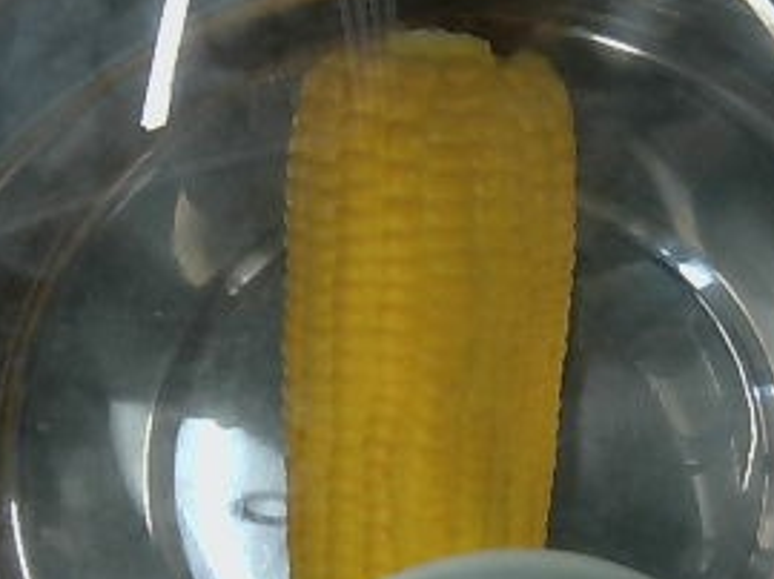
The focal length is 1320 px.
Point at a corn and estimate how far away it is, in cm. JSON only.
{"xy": [434, 150], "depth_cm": 21.5}
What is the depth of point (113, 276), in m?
0.258
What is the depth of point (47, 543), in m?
0.269
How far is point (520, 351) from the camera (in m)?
0.227
